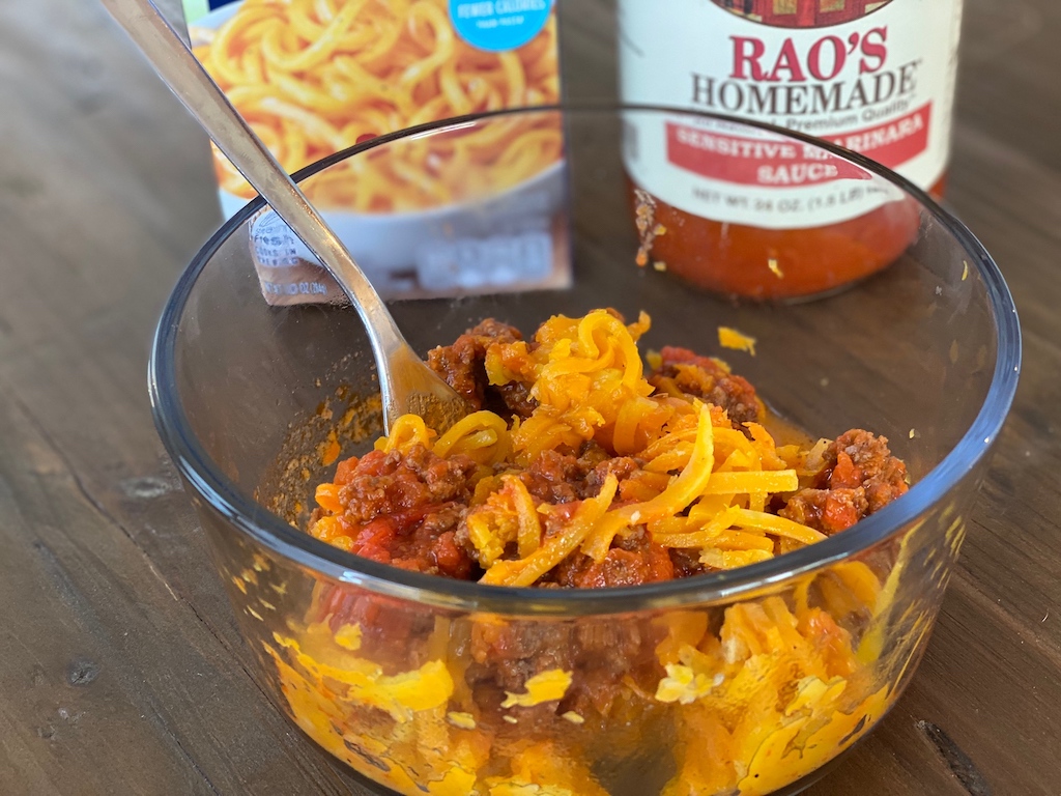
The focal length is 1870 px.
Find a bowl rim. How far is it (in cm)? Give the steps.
Location: (575, 599)
Opposite edges: (174, 458), (1008, 407)
Size in pixels = √((1008 - 174)² + (458 - 407)²) = 836 px
True size ≈ 15.2 cm
Distance from the camera = focal length · true size / size in pixels = 1870 · 15.2 / 836 = 34.0 cm
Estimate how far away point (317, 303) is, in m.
0.436
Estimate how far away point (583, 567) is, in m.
0.362
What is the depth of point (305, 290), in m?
0.434
